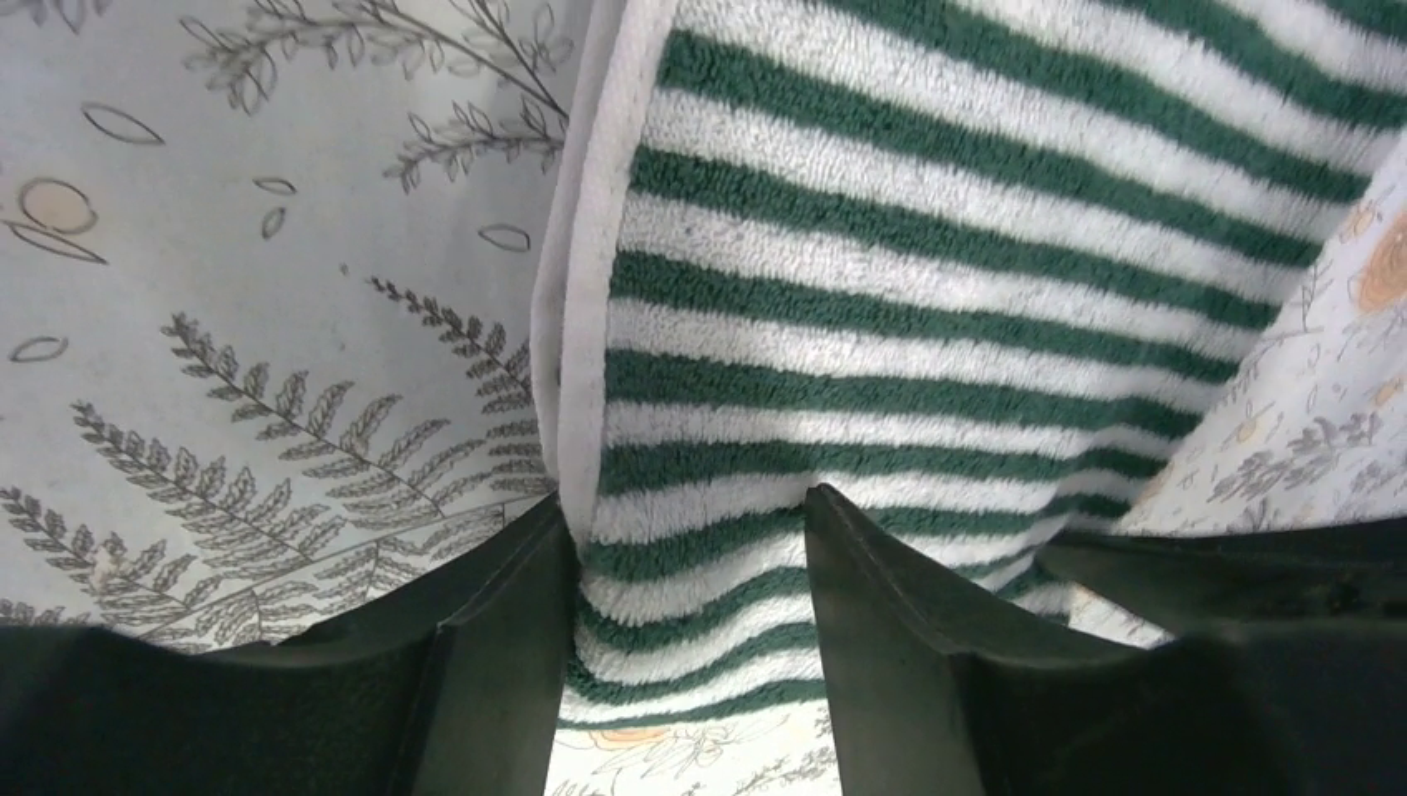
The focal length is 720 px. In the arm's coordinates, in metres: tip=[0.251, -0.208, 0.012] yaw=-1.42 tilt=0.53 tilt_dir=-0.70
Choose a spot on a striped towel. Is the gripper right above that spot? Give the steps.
Striped towel: pixel (959, 216)
Spot straight below the gripper: (694, 498)
Offset right in the image ≈ 0.056 m
Offset up in the image ≈ 0.053 m
Image right, in the arm's axes = (cos(yaw), sin(yaw)) = (cos(-1.42), sin(-1.42)) = (0.150, -0.989)
Image up, in the arm's axes = (-sin(yaw), cos(yaw)) = (0.989, 0.150)
Move = offset right · image right + offset up · image up = 0.056 · (0.150, -0.989) + 0.053 · (0.989, 0.150) = (0.061, -0.047) m
Target = tip + move = (0.251, -0.208) + (0.061, -0.047) = (0.312, -0.255) m
Distance to move = √(0.061² + (-0.047)²) = 0.077 m
Lined up (within 0.02 m)? 0.077 ≥ 0.02, so no
